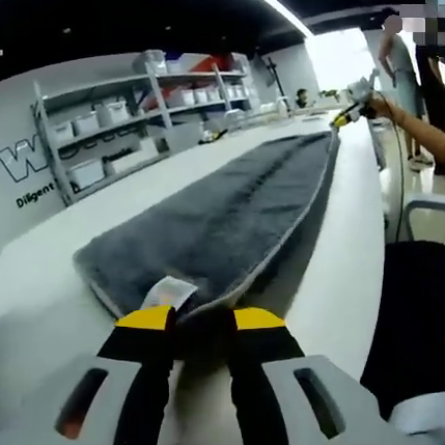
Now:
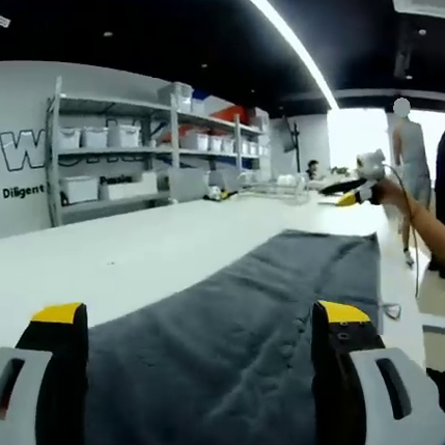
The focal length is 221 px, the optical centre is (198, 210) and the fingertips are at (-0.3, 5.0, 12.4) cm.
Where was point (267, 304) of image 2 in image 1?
[240, 180]
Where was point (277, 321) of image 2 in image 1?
[247, 186]
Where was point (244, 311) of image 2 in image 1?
[223, 187]
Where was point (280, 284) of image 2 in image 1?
[252, 168]
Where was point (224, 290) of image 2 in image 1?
[210, 181]
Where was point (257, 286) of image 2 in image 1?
[235, 173]
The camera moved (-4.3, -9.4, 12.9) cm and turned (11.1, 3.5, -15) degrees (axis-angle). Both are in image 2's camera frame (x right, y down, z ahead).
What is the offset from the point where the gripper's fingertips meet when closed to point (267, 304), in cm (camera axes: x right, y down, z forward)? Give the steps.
In image 1: (240, 180)
Lens distortion: too large to triangulate
Depth by eye ≈ 28.8 cm
Right of the camera ≈ 9.9 cm
Down from the camera ≈ 13.7 cm
Offset = (right, down, depth) - fingertips = (9.9, 13.7, 28.8) - (-0.3, 5.0, 12.4) = (10.2, 8.7, 16.4) cm
Between the fingers? no
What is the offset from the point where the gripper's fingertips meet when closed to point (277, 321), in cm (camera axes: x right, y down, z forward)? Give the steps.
In image 1: (247, 186)
Lens distortion: too large to triangulate
Depth by eye ≈ 25.1 cm
Right of the camera ≈ 10.4 cm
Down from the camera ≈ 14.6 cm
Offset = (right, down, depth) - fingertips = (10.4, 14.6, 25.1) - (-0.3, 5.0, 12.4) = (10.7, 9.6, 12.7) cm
Between the fingers? no
